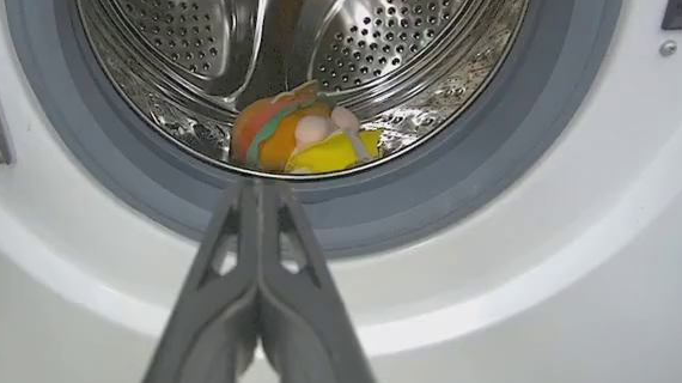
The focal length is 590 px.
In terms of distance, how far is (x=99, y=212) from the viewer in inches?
15.17

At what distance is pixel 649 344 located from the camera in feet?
1.54

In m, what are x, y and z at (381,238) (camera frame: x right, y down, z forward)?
(0.025, 0.033, 0.412)

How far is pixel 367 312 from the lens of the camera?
453mm

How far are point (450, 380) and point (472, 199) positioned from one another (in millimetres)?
160

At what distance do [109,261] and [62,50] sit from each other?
0.16 meters

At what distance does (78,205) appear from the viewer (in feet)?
1.25

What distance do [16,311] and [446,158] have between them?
328 mm

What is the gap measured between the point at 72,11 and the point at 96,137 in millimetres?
83

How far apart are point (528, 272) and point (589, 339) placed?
74 mm

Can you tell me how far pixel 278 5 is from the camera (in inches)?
28.27

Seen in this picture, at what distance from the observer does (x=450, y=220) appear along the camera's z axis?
0.41 meters

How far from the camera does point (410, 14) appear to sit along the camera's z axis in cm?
74.0

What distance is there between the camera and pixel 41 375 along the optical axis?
43.8 centimetres

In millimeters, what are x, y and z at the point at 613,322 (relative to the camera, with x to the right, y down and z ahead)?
(194, 95, 451)

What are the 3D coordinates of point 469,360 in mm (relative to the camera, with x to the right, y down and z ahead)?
(94, 128, 462)

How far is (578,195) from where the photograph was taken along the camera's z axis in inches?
16.15

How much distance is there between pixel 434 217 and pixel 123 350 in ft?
0.82
